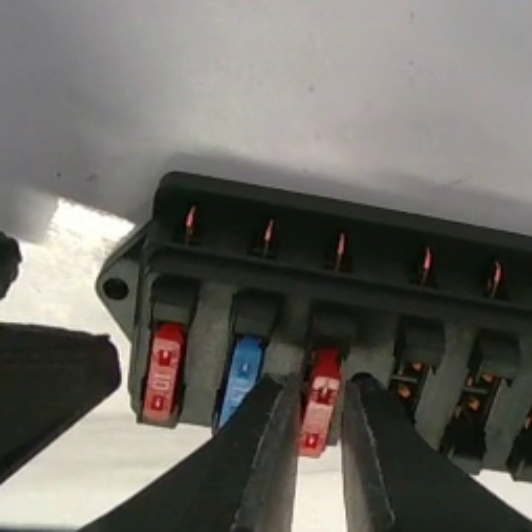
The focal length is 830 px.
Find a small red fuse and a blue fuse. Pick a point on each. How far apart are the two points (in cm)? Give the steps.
Small red fuse: pixel (325, 371), depth ≈ 14.5 cm
Blue fuse: pixel (248, 357), depth ≈ 14.7 cm
Gap in the image plane ≈ 1.4 cm
Depth gap = 14.7 - 14.5 = 0.2 cm
Straight-line distance = sqrt(gap in the image plane^2 + depth gap^2) = sqrt(1.4^2 + 0.2^2) = 1.4 cm
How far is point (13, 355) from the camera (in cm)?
12.1
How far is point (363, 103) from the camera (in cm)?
15.6
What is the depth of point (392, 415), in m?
0.119
